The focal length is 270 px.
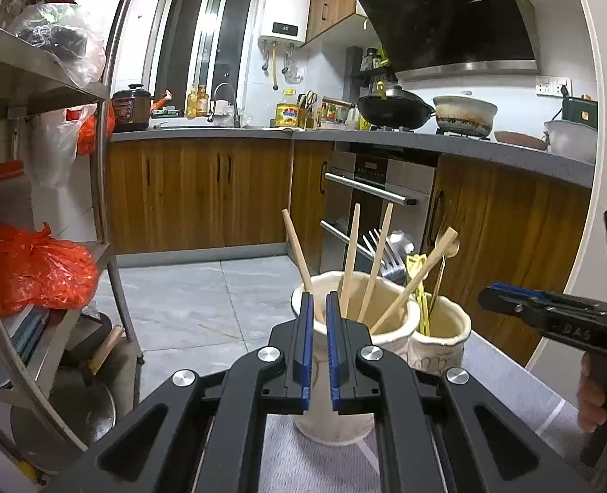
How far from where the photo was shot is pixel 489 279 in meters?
0.505

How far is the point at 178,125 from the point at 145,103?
439 millimetres

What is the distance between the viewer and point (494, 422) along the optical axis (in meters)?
0.047

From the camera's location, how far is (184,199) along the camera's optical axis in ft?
4.594

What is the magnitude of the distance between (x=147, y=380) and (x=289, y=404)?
945mm

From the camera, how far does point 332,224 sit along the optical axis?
3.854 ft

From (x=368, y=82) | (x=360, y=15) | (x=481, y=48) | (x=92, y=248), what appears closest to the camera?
(x=92, y=248)

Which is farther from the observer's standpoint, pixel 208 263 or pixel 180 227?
pixel 208 263

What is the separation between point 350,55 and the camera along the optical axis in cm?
163.1

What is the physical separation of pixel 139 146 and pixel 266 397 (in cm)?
152.5

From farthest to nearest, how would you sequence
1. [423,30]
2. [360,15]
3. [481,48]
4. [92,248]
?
[360,15]
[423,30]
[481,48]
[92,248]

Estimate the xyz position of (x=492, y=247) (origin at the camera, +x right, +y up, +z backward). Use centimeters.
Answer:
(41.1, -0.6, -49.1)

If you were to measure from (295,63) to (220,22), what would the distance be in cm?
75.0

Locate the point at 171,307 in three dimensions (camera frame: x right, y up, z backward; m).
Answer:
(-0.615, -0.285, -1.147)

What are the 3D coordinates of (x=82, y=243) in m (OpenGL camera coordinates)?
(-0.645, 0.000, -0.599)

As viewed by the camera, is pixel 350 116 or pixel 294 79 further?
pixel 294 79

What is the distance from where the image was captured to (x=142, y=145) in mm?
1196

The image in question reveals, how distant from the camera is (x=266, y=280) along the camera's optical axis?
1469 millimetres

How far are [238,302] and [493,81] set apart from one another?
1.575 metres

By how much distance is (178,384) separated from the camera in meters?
0.067

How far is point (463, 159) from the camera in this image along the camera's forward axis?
0.538 meters

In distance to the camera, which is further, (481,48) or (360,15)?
(360,15)

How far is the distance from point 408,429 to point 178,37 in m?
2.415
